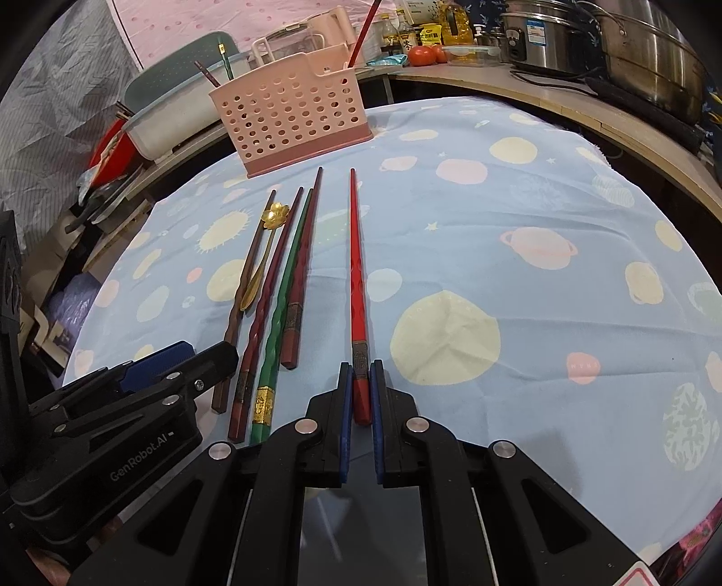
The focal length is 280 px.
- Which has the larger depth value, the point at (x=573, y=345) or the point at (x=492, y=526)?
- The point at (x=573, y=345).
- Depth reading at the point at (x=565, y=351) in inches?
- 4.2 inches.
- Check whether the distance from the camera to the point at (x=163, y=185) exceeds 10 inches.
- Yes.
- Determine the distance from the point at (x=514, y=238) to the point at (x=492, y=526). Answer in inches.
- 6.3 inches.
